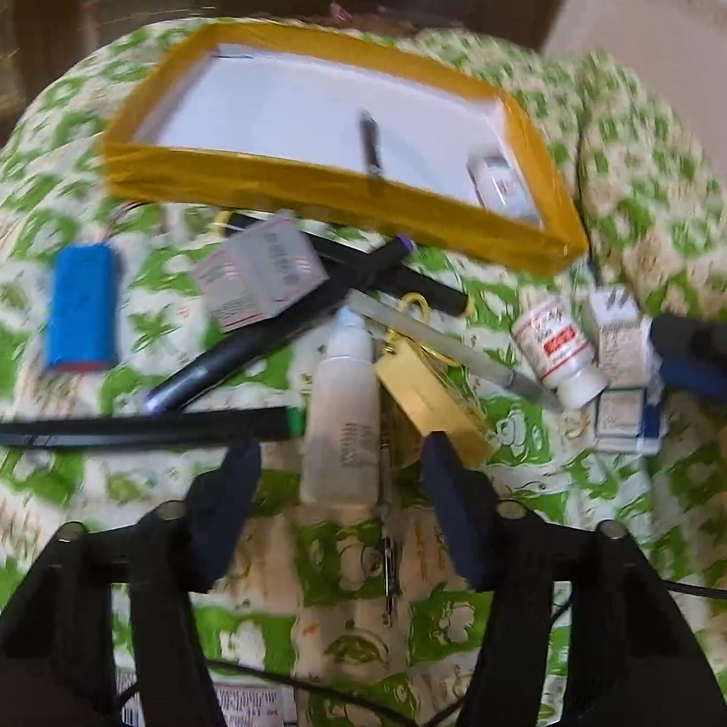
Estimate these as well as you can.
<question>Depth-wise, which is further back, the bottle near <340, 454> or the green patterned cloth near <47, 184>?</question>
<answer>The green patterned cloth is farther.</answer>
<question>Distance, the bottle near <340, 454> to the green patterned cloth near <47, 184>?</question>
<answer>About 9.8 inches.</answer>
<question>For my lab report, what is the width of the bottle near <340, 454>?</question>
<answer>About 1.1 inches, judging by the image.</answer>
